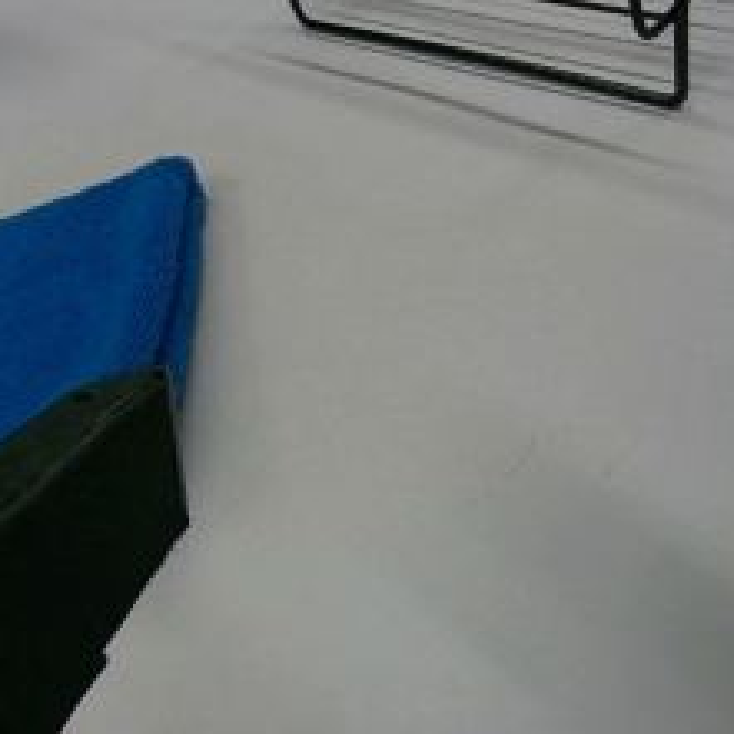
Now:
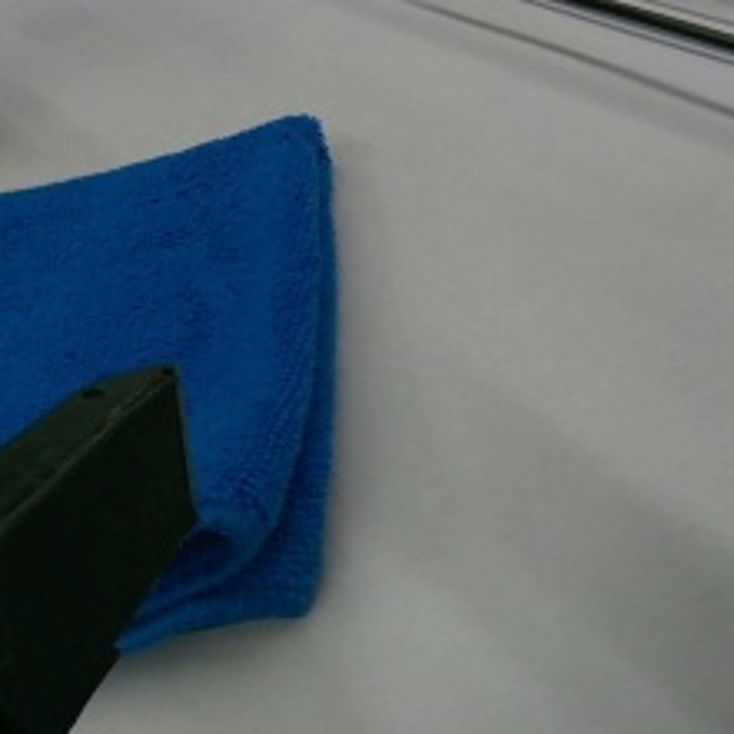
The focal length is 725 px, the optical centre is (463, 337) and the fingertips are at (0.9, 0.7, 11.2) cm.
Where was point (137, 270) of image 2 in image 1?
[29, 293]
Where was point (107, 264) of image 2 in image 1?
[4, 289]
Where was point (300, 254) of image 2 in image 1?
[156, 265]
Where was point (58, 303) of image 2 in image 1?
out of view
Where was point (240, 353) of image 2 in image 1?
[103, 349]
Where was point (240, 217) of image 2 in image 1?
[115, 242]
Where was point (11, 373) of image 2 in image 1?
out of view
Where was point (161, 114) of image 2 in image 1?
[65, 167]
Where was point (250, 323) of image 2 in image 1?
[114, 326]
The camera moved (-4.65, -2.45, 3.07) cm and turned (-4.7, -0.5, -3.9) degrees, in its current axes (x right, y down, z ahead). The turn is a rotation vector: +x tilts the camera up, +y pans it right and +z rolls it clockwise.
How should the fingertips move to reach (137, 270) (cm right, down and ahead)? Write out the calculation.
Same point in image 1: (29, 293)
Lens distortion: small
With the camera's turn undone = (29, 293) rotated by (4.7, 0.5, 3.9) degrees = (39, 204)
Parallax in x = 39 − 137 = -98 px
Pixels from centre = 39 − 463 = -424 px
Depth = (focal length × move right − pixels from centre × move ahead) / parallax = (725 × (-4.65) − (-424) × 3.07) / (-98) = (-3371.25 − (-1301.68)) / (-98) = -2069.57 / (-98) = 21.1 cm
Right of the camera = (x − centre x) × depth / focal length = (137 − 463) × 21.1 / 725 = -9.5 cm
Down from the camera = (y − centre y) × depth / focal length = (270 − 337) × 21.1 / 725 = -1.9 cm
Offset = (right, down, depth) − fingertips = (-9.5, -1.9, 21.1) − (0.9, 0.7, 11.2) = (-10.4, -2.6, 9.9) cm
Would closing now pinch that exact spot? no
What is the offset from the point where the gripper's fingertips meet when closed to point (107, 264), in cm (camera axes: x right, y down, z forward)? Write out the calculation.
Same point in image 1: (4, 289)
Lens distortion: small
With the camera's turn undone = (4, 289) rotated by (4.7, 0.5, 3.9) degrees = (14, 198)
Parallax in x = 14 − 107 = -93 px
Pixels from centre = 14 − 463 = -449 px
Depth = (focal length × move right − pixels from centre × move ahead) / parallax = (725 × (-4.65) − (-449) × 3.07) / (-93) = (-3371.25 − (-1378.43)) / (-93) = -1992.82 / (-93) = 21.4 cm
Right of the camera = (x − centre x) × depth / focal length = (107 − 463) × 21.4 / 725 = -10.5 cm
Down from the camera = (y − centre y) × depth / focal length = (264 − 337) × 21.4 / 725 = -2.2 cm
Offset = (right, down, depth) − fingertips = (-10.5, -2.2, 21.4) − (0.9, 0.7, 11.2) = (-11.4, -2.9, 10.2) cm
Would closing now pinch that exact spot? no
